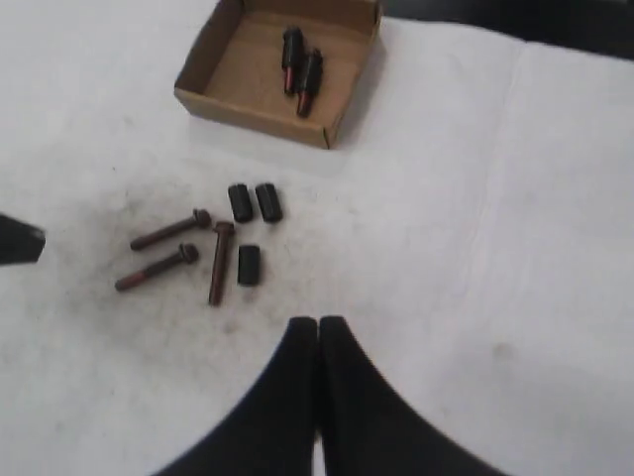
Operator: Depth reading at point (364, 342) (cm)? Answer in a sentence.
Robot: From the viewpoint of this photo, point (364, 342) is 38.2 cm away.
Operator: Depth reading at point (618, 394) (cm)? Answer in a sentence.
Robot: From the viewpoint of this photo, point (618, 394) is 34.5 cm away.
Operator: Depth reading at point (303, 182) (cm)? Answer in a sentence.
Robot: From the viewpoint of this photo, point (303, 182) is 44.3 cm away.
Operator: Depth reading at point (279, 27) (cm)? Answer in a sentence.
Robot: From the viewpoint of this photo, point (279, 27) is 51.6 cm away.
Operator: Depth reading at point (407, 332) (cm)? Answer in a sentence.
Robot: From the viewpoint of this photo, point (407, 332) is 38.0 cm away.
